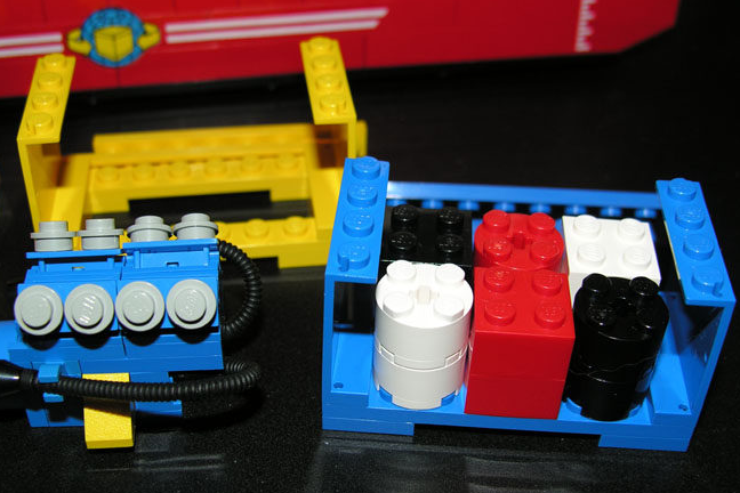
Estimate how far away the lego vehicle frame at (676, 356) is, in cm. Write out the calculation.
Edge pixels: (324, 303), (735, 303)
Actual span ≈ 7.3 cm
Span in pixels = 735 − 324 = 411 px
Focal length ≈ 980 px
Depth = focal length × actual span ÷ span in pixels = 980 × 7.3 ÷ 411 = 17.4 cm
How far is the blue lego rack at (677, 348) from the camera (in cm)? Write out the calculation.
Edge pixels: (323, 302), (735, 302)
Actual span ≈ 7.3 cm
Span in pixels = 735 − 323 = 412 px
Depth = focal length × actual span ÷ span in pixels = 980 × 7.3 ÷ 412 = 17.4 cm
